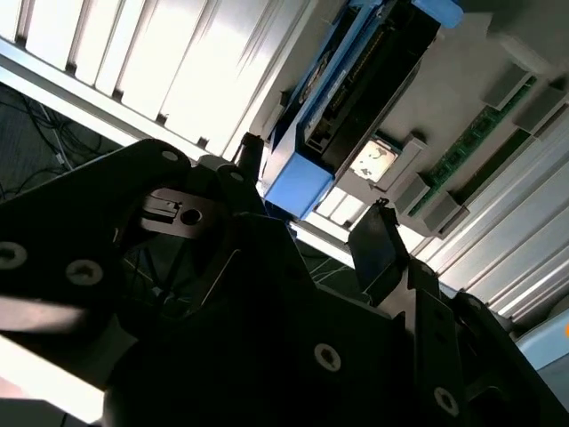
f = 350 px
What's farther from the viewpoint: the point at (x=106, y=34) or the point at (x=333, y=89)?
point at (x=106, y=34)
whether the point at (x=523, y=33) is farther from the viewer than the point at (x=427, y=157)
no
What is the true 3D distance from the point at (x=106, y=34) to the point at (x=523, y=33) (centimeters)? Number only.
27
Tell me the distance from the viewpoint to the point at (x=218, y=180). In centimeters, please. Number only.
11
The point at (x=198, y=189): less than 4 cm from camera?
no
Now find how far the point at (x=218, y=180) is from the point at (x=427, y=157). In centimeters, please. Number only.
25
